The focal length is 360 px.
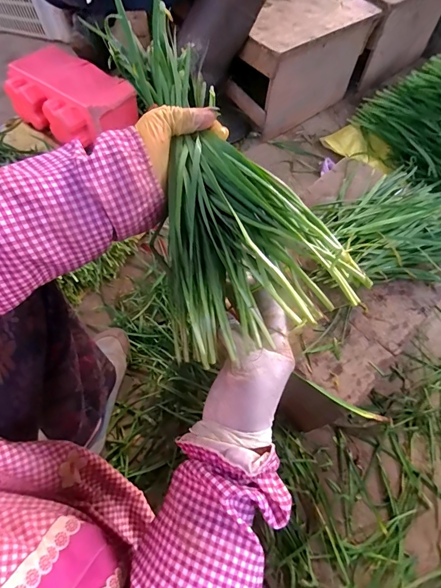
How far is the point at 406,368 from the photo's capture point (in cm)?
74.1

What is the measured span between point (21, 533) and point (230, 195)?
0.302 meters

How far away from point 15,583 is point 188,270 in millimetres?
247

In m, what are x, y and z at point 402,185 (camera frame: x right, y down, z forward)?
(0.342, -0.206, 0.689)

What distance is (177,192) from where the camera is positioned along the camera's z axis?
299 millimetres

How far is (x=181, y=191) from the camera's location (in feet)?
0.978

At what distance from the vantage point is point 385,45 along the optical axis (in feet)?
3.507

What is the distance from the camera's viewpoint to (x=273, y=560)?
0.574 meters

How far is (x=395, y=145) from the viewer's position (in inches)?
39.23

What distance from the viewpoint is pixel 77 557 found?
272mm

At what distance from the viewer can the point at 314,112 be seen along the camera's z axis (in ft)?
3.575

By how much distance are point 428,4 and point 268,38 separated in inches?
23.49

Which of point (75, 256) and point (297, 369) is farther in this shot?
point (297, 369)

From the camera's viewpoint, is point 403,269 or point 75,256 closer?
point 75,256

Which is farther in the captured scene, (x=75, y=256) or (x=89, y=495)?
(x=89, y=495)

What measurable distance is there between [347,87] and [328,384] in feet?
3.321

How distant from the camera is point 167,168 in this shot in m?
0.308

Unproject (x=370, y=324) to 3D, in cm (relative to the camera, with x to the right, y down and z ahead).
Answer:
(22.9, 4.6, 56.0)

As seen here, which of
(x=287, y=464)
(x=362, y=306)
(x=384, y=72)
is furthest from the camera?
(x=384, y=72)

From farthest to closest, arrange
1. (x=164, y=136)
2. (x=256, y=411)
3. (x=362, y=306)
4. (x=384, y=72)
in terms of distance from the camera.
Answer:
(x=384, y=72) → (x=362, y=306) → (x=164, y=136) → (x=256, y=411)

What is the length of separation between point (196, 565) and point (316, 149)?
1.018 metres

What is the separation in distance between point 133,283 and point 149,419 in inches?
11.51

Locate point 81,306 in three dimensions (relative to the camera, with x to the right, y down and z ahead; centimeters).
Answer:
(-29.6, 2.7, 75.9)
